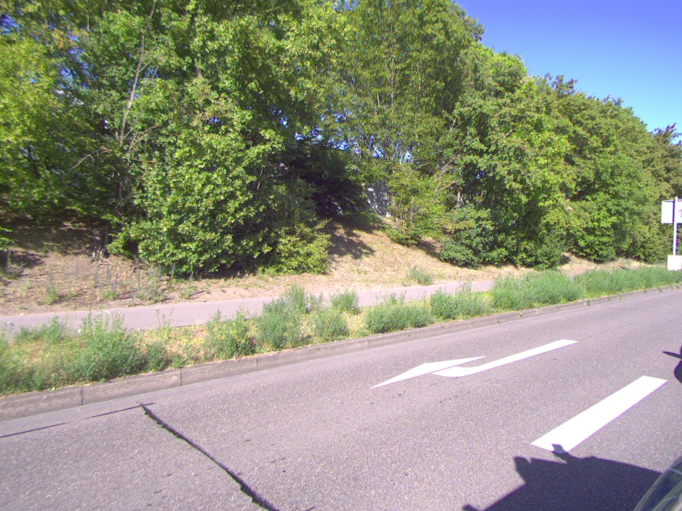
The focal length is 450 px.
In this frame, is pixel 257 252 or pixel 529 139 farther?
pixel 529 139

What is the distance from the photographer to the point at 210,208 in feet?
34.4

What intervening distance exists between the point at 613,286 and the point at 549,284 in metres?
4.73

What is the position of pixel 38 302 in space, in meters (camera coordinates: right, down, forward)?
(-5.33, 0.80, 7.70)

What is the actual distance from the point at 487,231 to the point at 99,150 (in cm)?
1403

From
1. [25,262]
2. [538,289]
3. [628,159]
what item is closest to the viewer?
[25,262]

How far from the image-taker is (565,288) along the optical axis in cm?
1178

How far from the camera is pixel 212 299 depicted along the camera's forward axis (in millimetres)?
9698

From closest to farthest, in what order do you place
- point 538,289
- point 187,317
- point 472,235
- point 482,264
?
point 187,317 < point 538,289 < point 472,235 < point 482,264

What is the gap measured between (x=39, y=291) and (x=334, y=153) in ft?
34.5

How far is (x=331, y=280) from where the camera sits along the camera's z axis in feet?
41.7

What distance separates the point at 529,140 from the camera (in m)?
18.0

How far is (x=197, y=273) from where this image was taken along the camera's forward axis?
1081 cm

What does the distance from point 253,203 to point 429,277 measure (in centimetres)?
676

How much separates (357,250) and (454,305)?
301 inches

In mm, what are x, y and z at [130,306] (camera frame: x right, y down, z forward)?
(-4066, 934, 8489)

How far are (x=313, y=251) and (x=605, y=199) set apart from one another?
877 inches

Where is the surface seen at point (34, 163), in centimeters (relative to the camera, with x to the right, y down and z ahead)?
(-694, -200, 983)

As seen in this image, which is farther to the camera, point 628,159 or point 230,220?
point 628,159

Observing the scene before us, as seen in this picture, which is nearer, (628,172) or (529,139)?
(529,139)

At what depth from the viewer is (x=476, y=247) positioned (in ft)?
65.1

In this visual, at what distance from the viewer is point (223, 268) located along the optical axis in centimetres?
1160

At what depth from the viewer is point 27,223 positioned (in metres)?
10.3
